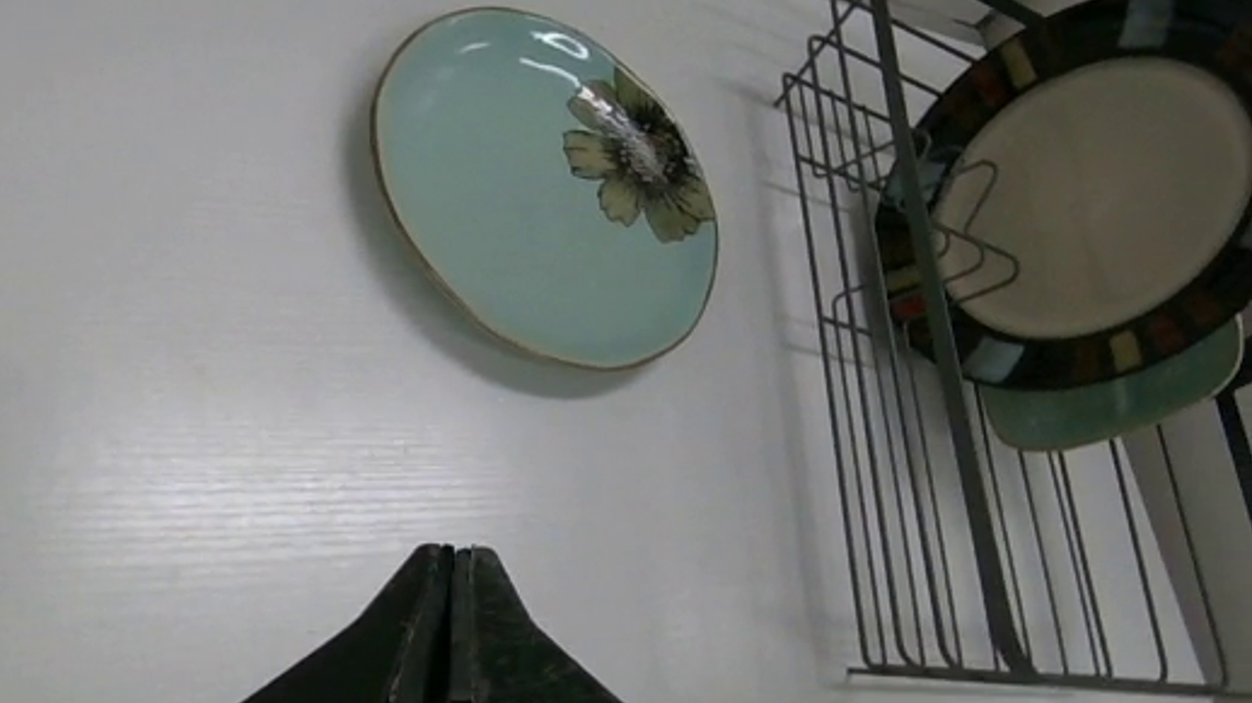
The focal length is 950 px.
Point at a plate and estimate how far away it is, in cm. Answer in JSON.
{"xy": [542, 179], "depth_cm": 48.1}
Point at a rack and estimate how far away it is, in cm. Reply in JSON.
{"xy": [1052, 612], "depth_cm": 58.6}
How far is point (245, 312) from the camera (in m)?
0.386
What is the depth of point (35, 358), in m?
0.341
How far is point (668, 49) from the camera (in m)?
0.571
